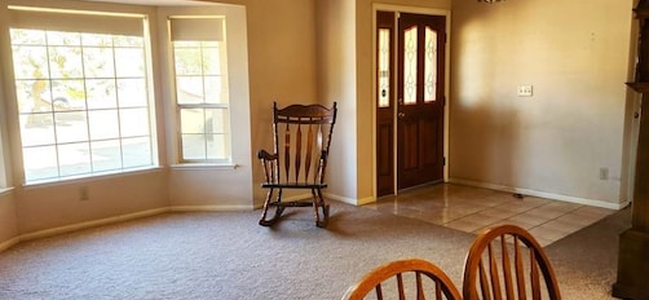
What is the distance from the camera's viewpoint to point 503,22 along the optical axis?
206 inches

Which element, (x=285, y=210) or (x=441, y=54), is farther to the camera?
(x=441, y=54)

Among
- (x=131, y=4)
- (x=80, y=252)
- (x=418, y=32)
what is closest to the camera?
(x=80, y=252)

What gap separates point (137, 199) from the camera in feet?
15.1

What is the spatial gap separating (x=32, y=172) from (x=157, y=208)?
1068 millimetres

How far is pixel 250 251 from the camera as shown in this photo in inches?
146

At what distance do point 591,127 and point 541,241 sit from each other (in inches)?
60.6

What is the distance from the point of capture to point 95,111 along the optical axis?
4.39m

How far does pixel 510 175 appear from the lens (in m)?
5.41

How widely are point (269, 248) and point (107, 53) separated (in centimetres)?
224

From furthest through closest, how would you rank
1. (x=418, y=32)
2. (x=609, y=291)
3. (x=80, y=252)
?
1. (x=418, y=32)
2. (x=80, y=252)
3. (x=609, y=291)

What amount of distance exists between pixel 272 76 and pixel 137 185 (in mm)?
1585

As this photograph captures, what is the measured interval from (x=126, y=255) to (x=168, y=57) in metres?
1.87

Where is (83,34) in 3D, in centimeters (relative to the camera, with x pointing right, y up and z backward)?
(-200, 96, -424)

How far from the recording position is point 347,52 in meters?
4.81

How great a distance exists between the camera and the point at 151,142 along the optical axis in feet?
15.5

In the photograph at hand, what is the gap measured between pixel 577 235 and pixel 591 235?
0.11 metres

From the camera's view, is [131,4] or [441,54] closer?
[131,4]

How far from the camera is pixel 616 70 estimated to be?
4.48 metres

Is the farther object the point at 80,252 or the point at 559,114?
the point at 559,114

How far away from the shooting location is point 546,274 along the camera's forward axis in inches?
55.6

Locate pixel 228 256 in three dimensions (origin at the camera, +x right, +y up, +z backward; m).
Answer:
(-0.68, -0.76, -3.60)

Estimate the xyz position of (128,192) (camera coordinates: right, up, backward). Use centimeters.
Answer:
(-175, -37, -454)
